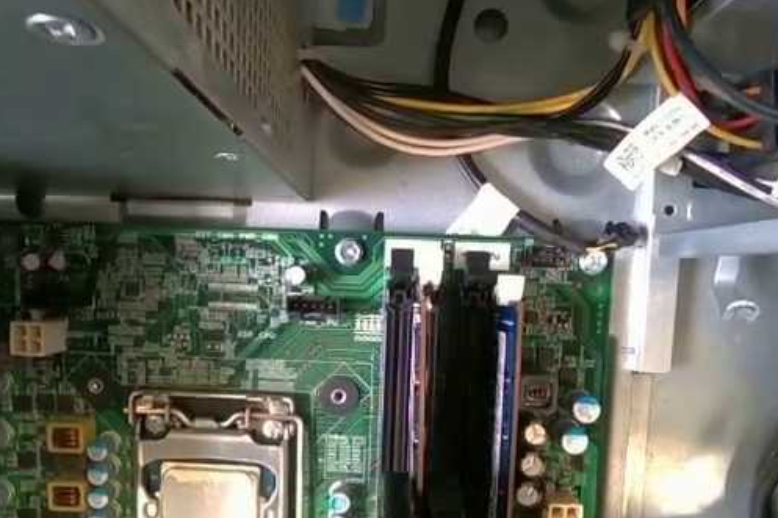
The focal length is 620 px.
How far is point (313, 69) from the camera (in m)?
0.17
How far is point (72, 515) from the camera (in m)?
0.19
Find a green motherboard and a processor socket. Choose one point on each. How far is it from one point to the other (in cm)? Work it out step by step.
Green motherboard: pixel (55, 363), depth: about 18.8 cm
Processor socket: pixel (219, 454), depth: about 18.6 cm
Offset across the image: about 5.8 cm
Depth offset = 18.8 - 18.6 = 0.2 cm
Straight-line distance = sqrt(offset across the image^2 + depth offset^2) = sqrt(5.8^2 + 0.2^2) = 5.8 cm
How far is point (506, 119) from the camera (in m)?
0.18
